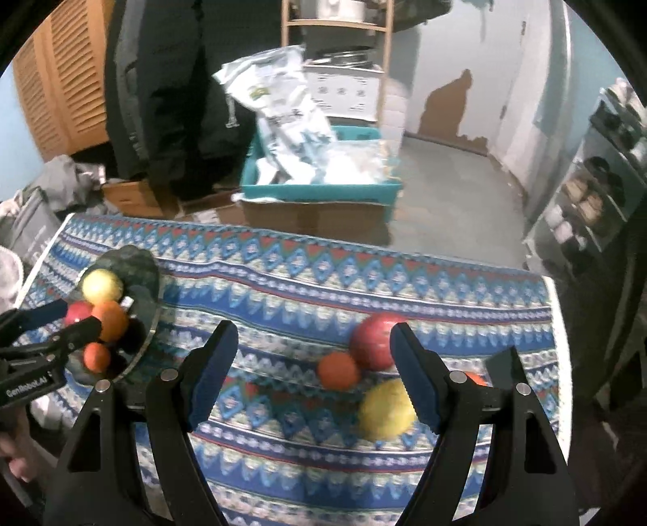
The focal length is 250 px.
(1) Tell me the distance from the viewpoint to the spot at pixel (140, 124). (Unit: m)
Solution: 0.45 meters
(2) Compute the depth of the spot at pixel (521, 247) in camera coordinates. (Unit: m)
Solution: 0.89 meters
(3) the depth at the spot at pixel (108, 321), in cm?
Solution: 26 centimeters
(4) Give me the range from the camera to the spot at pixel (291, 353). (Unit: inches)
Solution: 11 inches
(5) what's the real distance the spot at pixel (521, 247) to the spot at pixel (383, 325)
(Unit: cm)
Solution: 112 centimeters
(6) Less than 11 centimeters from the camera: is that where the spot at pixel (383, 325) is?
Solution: No
